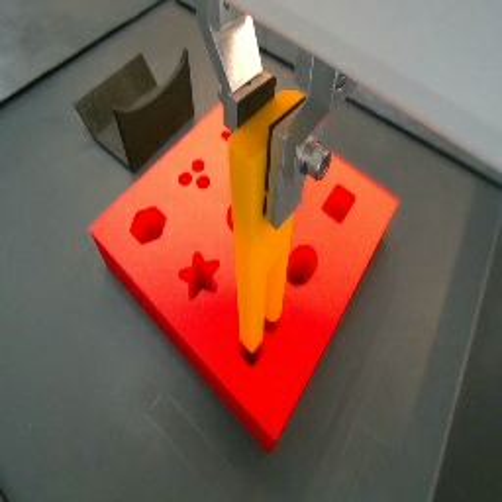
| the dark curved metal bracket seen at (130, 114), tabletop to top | 66 millimetres |
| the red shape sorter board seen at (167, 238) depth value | 296 millimetres |
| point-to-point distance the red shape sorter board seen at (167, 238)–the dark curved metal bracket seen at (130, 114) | 138 millimetres |
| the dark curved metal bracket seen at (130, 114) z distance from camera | 355 millimetres |
